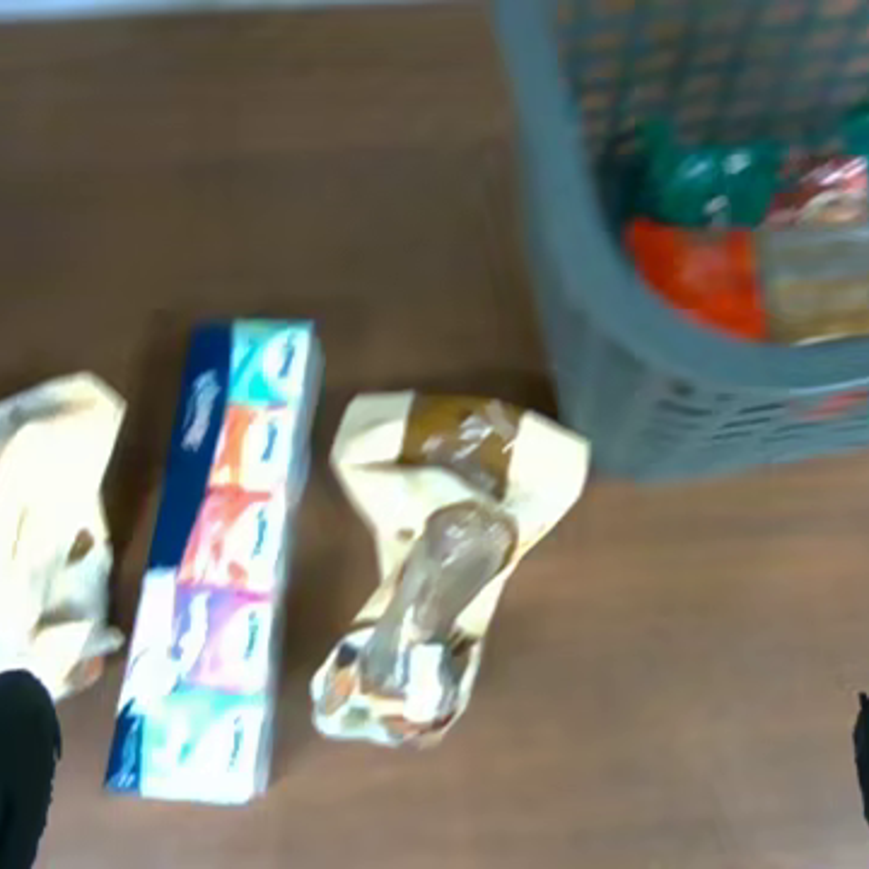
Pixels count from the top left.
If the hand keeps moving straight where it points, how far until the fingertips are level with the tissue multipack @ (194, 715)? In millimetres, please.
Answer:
223 mm
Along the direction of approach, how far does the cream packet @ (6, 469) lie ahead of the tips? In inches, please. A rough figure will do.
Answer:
12 in
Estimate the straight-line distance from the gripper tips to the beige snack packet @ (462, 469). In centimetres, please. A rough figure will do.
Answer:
36 cm
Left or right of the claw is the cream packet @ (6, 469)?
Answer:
left
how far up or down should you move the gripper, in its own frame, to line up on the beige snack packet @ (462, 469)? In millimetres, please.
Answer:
down 147 mm
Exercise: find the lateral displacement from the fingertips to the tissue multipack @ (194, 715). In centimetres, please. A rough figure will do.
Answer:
left 15 cm
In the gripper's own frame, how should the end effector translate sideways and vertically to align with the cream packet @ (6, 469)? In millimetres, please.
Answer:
left 265 mm / down 136 mm
